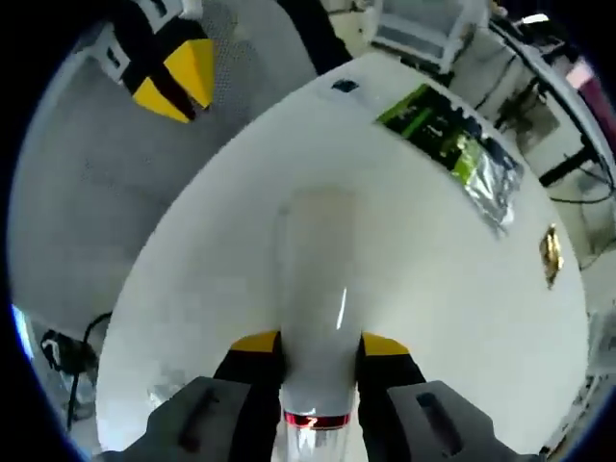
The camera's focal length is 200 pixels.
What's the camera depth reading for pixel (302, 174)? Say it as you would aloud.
fourteen centimetres

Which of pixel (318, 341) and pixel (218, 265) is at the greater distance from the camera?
pixel (218, 265)

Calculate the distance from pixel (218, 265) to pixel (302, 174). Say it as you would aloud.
nine centimetres

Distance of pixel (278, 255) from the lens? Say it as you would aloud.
thirteen centimetres

